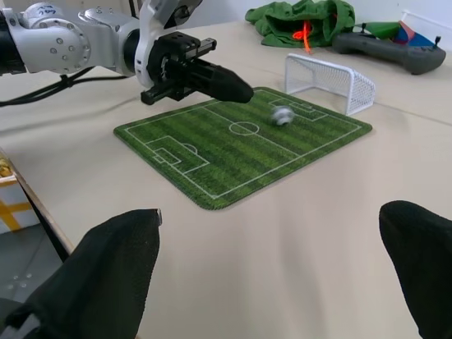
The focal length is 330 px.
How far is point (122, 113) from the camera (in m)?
0.408
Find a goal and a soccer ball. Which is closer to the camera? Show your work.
Goal: at (343, 84), depth ~ 41.7 cm
Soccer ball: at (282, 114), depth ~ 37.7 cm
Depths: 37.7 < 41.7
Closer: soccer ball
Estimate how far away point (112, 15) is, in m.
0.354
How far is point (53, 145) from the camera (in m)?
0.339
